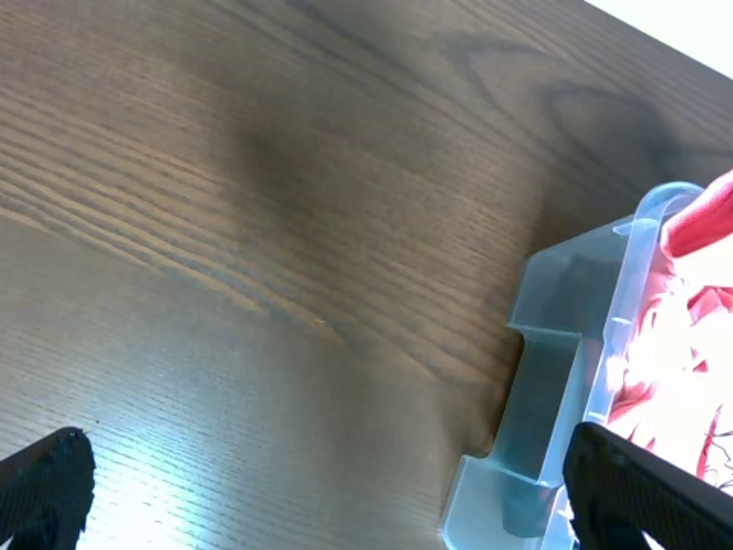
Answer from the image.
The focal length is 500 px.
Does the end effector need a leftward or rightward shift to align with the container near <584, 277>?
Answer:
Looks like right.
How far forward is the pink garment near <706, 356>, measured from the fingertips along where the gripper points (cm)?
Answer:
14.1 cm from the fingertips.
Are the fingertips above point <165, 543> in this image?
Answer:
Yes.
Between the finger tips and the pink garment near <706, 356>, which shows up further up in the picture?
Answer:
The pink garment near <706, 356> is further up in the picture.
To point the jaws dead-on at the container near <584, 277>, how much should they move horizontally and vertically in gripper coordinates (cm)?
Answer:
Shift 17.6 cm right and 7.1 cm down.
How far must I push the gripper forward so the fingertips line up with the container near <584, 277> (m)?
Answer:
The container near <584, 277> is 0.221 m ahead.
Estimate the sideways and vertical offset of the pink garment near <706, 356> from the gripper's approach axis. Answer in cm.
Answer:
You'd move 20.3 cm right and 7.8 cm down.
